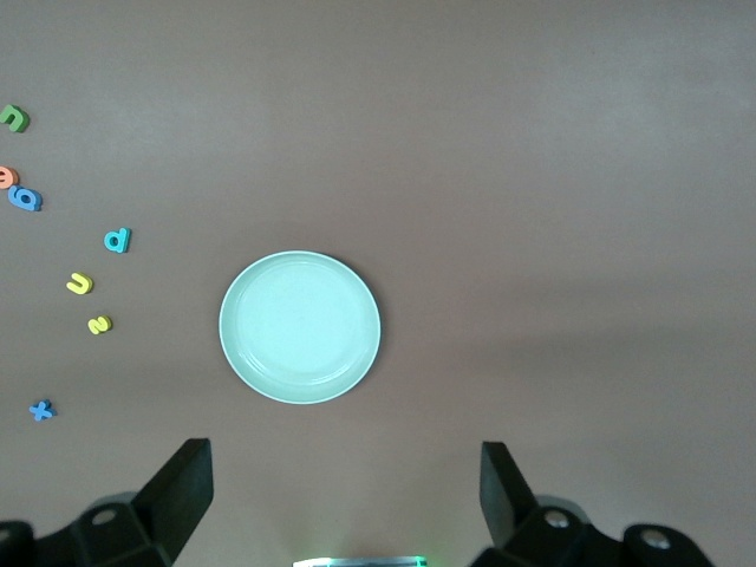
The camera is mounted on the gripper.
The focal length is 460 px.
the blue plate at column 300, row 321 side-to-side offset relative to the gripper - 8.7 cm to the left
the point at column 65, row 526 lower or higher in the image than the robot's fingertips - lower
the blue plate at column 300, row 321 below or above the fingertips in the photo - above
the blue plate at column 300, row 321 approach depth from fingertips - 41.9 cm
